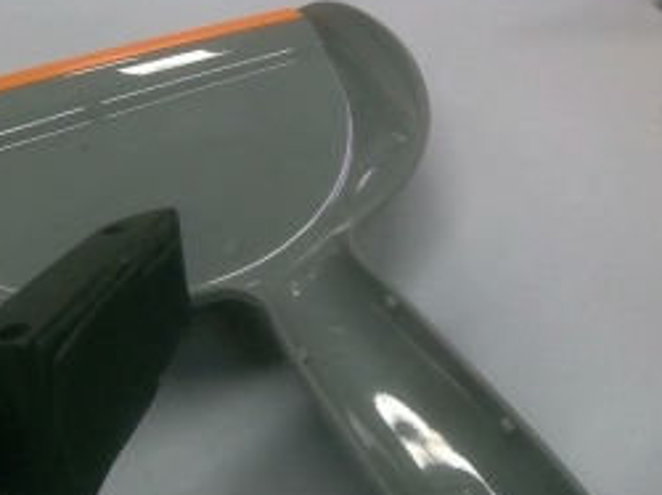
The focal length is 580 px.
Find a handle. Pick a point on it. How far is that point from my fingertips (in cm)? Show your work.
Where the fingertips would meet: at (430, 234), depth ≈ 11.4 cm
Handle: at (446, 448), depth ≈ 10.6 cm
Ahead = object depth - fingertip depth = 10.6 - 11.4 = -0.8 cm
Right of the fingertips ≈ 0.2 cm
Down from the fingertips ≈ 3.9 cm
Distance = √(ahead² + right² + down²) = √((-0.8)² + 0.2² + 3.9²) = 4.0 cm
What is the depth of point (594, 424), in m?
0.149
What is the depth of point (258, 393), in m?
0.145
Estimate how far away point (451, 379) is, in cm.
11.4
